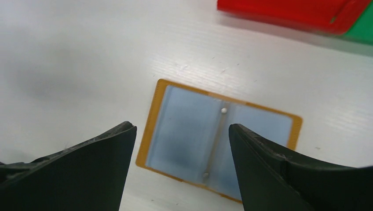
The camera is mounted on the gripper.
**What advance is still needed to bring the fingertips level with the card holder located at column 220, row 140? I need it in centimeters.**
1.9

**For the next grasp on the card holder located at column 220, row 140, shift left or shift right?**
right

